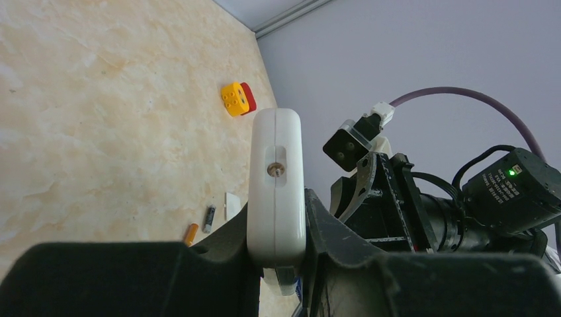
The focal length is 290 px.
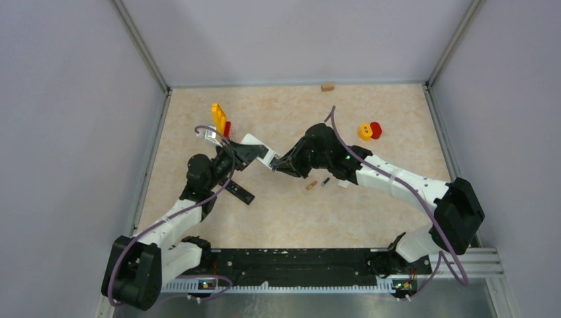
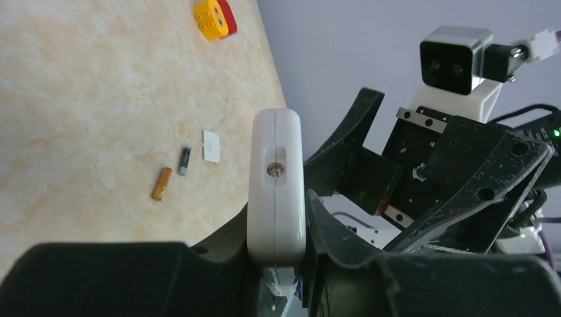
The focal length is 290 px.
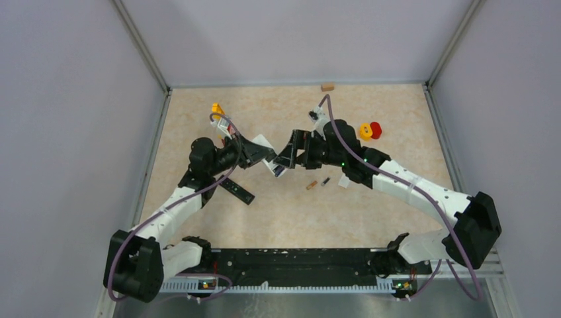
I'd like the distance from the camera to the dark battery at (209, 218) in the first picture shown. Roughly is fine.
The depth is 411 millimetres.
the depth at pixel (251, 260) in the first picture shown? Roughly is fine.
That's 77 millimetres.
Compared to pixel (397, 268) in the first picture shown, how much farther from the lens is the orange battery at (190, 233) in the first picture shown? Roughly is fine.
Around 330 millimetres deeper.
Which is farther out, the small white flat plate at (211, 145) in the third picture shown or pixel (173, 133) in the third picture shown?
The farther one is the small white flat plate at (211, 145) in the third picture shown.
